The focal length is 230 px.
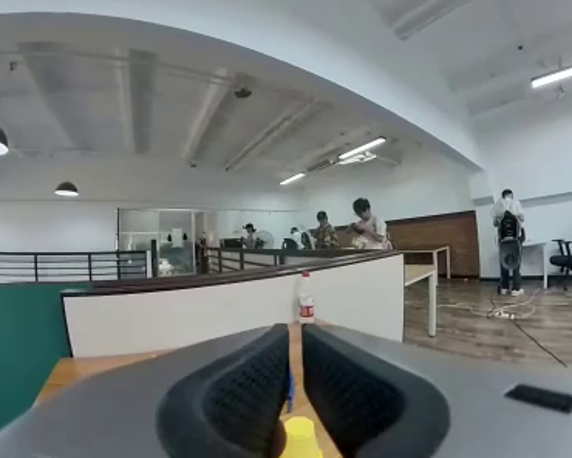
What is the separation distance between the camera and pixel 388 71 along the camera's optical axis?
179.8cm

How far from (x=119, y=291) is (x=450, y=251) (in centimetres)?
509.9

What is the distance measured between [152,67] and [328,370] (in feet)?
12.18

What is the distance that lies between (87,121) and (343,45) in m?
4.36

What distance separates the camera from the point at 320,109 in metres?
3.69

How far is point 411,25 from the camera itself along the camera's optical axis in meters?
1.86

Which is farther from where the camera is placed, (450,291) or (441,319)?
(450,291)

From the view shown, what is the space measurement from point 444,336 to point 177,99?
481.2cm

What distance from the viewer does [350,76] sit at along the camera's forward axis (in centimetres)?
144.9

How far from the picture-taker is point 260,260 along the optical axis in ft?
11.07

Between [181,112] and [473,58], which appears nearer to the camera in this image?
[473,58]

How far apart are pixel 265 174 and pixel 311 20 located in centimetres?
410.1

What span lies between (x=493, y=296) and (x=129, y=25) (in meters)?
4.75

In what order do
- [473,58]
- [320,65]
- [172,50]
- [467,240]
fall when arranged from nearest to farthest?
1. [172,50]
2. [320,65]
3. [473,58]
4. [467,240]

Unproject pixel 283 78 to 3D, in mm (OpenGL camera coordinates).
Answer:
(-16, 929, -1267)

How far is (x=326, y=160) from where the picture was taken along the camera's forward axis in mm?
5016

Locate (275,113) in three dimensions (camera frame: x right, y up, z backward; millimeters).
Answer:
(-185, 2073, -3885)

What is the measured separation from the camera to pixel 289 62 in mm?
1156

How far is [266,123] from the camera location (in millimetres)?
4150

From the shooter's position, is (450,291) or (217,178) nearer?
(450,291)

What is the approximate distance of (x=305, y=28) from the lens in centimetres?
127.6

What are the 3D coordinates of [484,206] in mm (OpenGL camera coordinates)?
(3574, 357, -3408)

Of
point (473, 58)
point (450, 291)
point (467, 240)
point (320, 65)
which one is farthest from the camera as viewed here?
point (467, 240)
